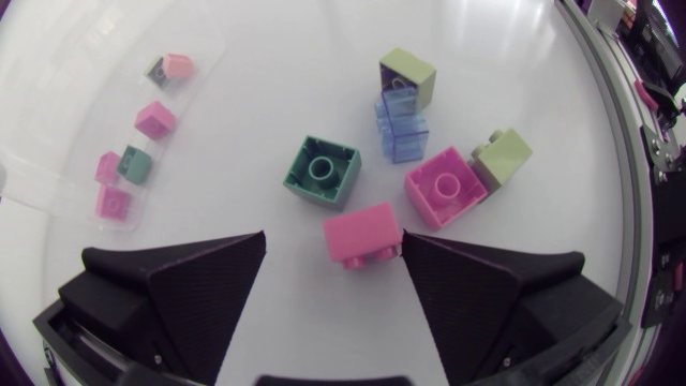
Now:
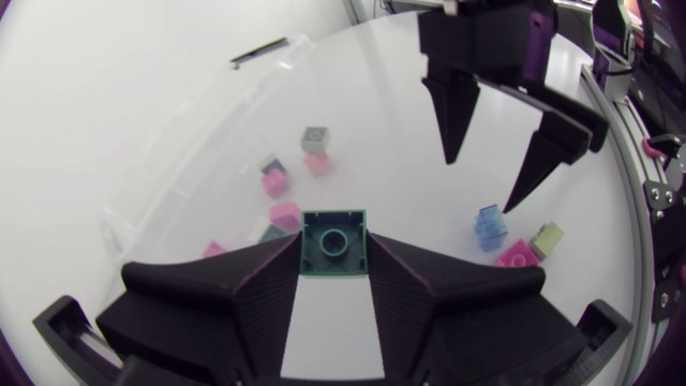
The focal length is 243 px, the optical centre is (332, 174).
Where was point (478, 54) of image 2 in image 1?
moved
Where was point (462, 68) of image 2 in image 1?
moved
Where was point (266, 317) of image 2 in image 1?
on the gripper
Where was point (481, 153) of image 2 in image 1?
[406, 36]
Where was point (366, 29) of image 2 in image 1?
out of view
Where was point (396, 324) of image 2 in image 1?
on the gripper
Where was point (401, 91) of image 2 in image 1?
out of view
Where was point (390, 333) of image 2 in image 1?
on the gripper
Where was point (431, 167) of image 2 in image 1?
[331, 49]
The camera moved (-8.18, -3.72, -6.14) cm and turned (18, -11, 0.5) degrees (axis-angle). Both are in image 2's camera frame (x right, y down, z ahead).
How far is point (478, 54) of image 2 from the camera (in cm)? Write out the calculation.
Match in image 1: it moved, so can't triangulate
Depth ≈ 8.7 cm
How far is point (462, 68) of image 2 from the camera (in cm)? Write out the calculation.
Match in image 1: it moved, so can't triangulate
Depth ≈ 9.7 cm
